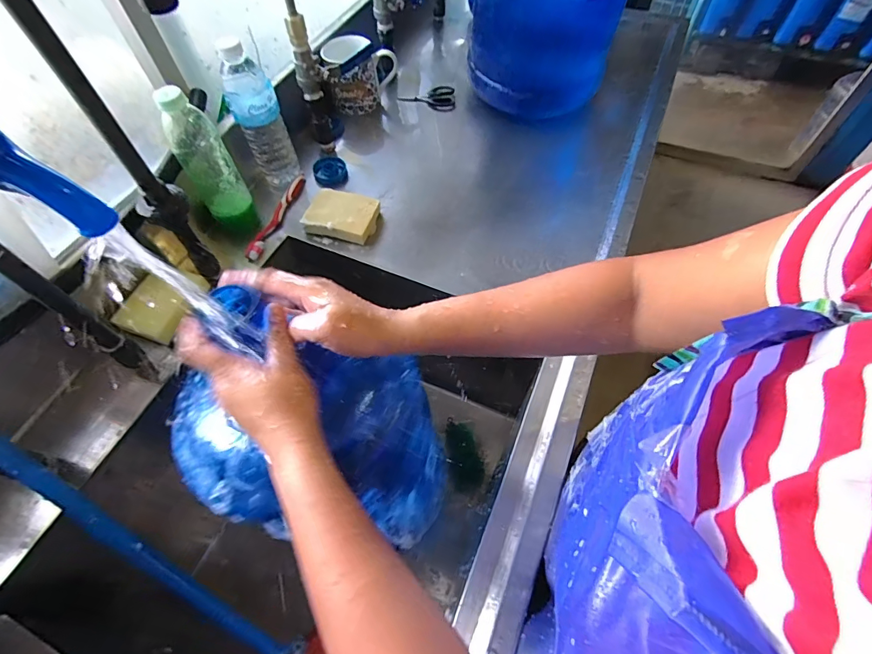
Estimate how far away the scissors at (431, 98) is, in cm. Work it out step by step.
Edges: (397, 98), (455, 98)
Actual size across the line of sight ≈ 11.4 cm
Size in pixels = 455 - 397 = 58 px
Focal length ≈ 420 px
Depth = focal length × actual size / size in pixels = 420 × 11.4 / 58 = 82.6 cm
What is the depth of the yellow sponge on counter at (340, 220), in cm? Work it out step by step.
Edges: (304, 213), (376, 228)
Actual size across the line of sight ≈ 11.4 cm
Size in pixels = √((376 - 304)² + (228 - 213)²) = 74 px
Depth = focal length × actual size / size in pixels = 420 × 11.4 / 74 = 64.7 cm
